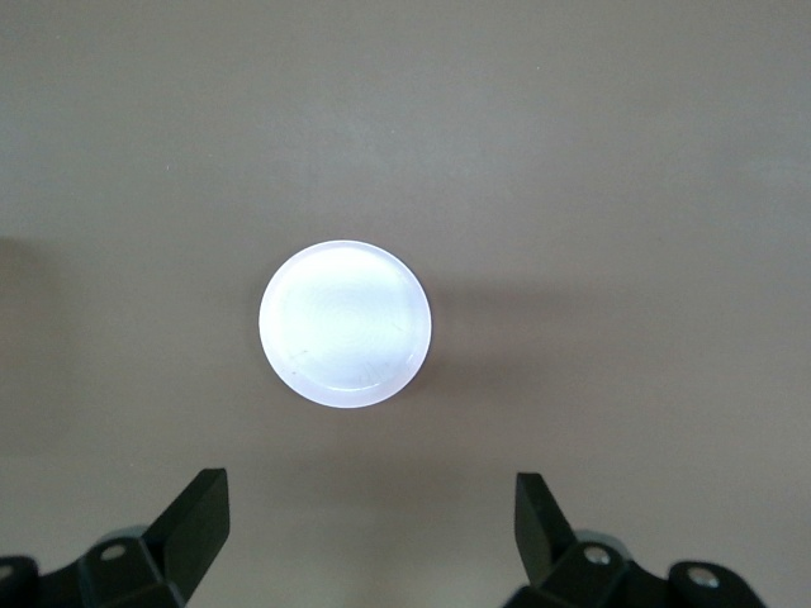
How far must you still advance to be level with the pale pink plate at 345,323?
37.5 cm.
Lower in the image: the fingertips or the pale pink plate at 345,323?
The fingertips.
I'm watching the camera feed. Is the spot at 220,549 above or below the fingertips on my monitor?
Below.
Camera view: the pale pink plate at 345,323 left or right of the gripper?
Left.
